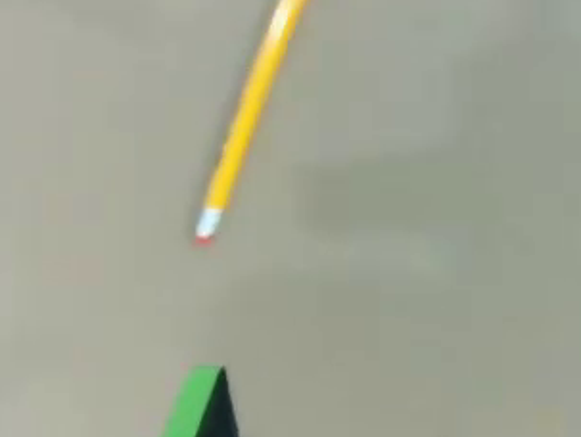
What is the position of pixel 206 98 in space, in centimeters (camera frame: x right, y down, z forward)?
(-3.4, -4.7, 27.2)

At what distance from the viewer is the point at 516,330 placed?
0.986ft

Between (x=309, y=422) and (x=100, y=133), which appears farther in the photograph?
(x=309, y=422)

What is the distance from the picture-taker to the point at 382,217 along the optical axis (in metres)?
0.28

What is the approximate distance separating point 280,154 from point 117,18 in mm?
85

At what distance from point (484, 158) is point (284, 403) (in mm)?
147

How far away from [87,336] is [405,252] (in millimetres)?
152

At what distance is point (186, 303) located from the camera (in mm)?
305

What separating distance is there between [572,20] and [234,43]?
0.437 ft

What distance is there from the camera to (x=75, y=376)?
0.33m

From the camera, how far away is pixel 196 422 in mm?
127

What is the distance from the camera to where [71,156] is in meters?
0.28

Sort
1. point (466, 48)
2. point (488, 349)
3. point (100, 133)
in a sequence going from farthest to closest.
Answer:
point (488, 349) > point (100, 133) > point (466, 48)

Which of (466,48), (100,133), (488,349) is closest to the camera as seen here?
(466,48)

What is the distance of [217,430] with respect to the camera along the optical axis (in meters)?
0.14

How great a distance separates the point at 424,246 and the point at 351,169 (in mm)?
46

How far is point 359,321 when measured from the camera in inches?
11.91

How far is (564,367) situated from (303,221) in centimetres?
14.3

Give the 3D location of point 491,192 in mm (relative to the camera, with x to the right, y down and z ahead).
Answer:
(82, -10, 277)

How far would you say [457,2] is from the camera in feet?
0.82

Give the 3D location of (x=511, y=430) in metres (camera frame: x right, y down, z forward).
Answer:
(0.106, 0.107, 0.322)

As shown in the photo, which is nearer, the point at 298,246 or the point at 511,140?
the point at 511,140

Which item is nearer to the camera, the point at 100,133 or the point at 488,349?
the point at 100,133
